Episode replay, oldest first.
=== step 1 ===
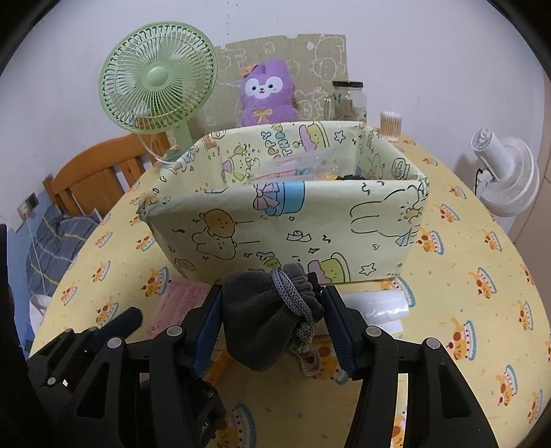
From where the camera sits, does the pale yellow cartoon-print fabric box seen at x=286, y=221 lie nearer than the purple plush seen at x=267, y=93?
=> yes
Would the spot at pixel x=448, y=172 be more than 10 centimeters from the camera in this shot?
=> yes
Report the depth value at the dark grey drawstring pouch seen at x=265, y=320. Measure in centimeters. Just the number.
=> 9.6
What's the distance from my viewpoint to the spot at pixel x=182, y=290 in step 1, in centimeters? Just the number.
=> 15.2
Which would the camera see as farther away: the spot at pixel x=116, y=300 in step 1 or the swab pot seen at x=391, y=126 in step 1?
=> swab pot seen at x=391, y=126 in step 1
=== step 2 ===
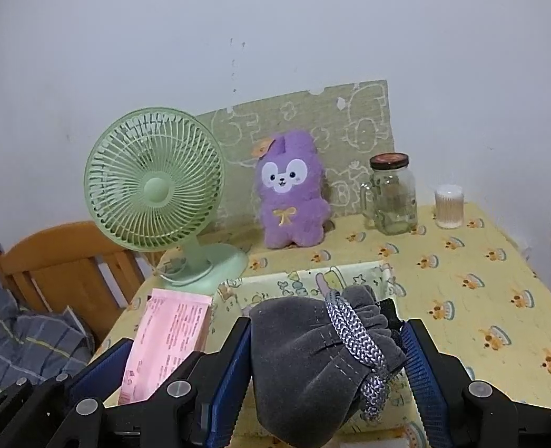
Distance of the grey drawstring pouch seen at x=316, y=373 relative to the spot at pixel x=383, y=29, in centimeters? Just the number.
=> 63.7
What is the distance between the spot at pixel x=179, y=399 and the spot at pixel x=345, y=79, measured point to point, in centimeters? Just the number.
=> 62.8
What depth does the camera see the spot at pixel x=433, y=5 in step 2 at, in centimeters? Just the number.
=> 47.9
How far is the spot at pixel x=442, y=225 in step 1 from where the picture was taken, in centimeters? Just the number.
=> 20.3
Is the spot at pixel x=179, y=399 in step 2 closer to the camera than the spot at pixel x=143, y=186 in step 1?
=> yes
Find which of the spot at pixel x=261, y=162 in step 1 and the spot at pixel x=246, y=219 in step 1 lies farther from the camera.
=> spot at pixel x=261, y=162 in step 1
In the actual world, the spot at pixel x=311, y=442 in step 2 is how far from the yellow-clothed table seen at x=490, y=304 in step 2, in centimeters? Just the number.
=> 37.2
